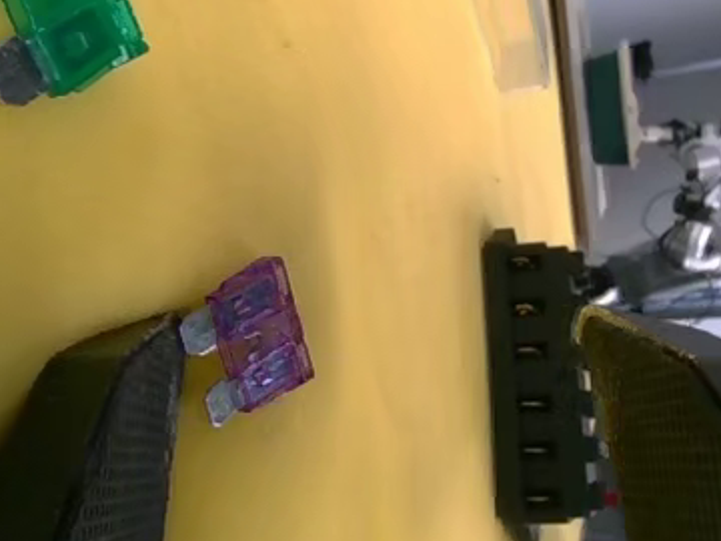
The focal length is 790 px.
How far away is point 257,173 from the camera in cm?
11.2

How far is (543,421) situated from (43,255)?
201 mm

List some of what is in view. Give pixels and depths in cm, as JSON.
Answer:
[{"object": "purple fuse", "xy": [253, 337], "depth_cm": 9.7}, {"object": "green fuse", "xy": [45, 3], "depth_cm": 6.9}]

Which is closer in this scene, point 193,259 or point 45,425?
point 45,425

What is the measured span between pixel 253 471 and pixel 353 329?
43 millimetres

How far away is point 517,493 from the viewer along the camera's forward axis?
0.245 m

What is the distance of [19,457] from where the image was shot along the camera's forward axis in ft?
0.193

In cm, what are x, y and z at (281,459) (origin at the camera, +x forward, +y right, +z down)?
(11.3, -1.2, 2.7)

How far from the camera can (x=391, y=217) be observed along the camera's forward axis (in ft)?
0.562

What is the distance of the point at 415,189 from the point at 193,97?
10.0cm

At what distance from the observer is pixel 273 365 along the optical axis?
0.099m

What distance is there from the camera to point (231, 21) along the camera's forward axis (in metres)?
0.108

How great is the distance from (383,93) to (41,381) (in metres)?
0.120

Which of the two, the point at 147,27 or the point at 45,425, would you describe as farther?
the point at 147,27

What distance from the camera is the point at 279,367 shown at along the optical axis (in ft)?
0.327

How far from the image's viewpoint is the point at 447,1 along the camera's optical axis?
24.5 cm

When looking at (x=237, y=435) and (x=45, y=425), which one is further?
(x=237, y=435)

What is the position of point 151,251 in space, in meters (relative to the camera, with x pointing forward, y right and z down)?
(0.087, -0.024, -0.002)
